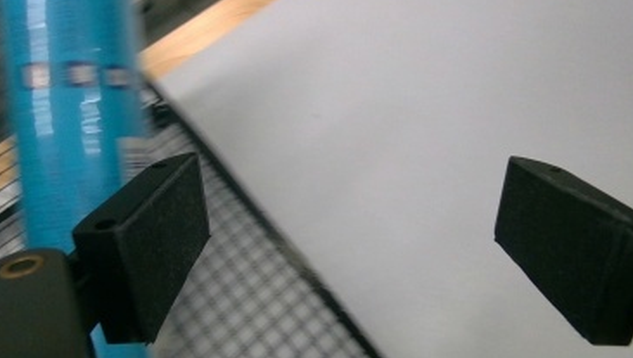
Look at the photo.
> Compare pixel 370,198 with pixel 592,246: which one is closer to the camera?
a. pixel 370,198 b. pixel 592,246
b
> distance camera pixel 332,232
a. 272 millimeters b. 443 millimeters
a
> What's the range from the camera to pixel 255,267?
a. 266 millimeters b. 441 millimeters c. 161 millimeters
a
> In this picture, how far from the camera is pixel 396,166?
a. 131 millimeters b. 60 millimeters c. 288 millimeters d. 633 millimeters
c
